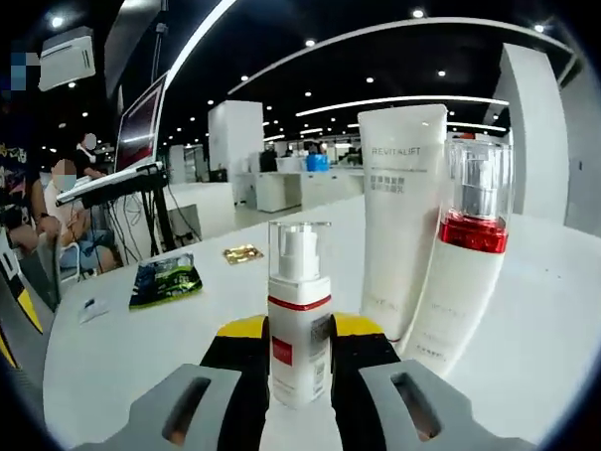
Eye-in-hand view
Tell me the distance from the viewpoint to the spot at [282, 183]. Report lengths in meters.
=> Estimated at 3.75 m.
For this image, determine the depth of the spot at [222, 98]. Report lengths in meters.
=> It's 3.99 m away.
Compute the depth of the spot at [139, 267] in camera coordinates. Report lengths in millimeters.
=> About 305 mm from the camera.
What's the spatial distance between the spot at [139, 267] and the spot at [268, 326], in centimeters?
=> Around 35 cm, point to point.
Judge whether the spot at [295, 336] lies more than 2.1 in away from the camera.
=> Yes.
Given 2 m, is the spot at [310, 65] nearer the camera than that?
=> No.
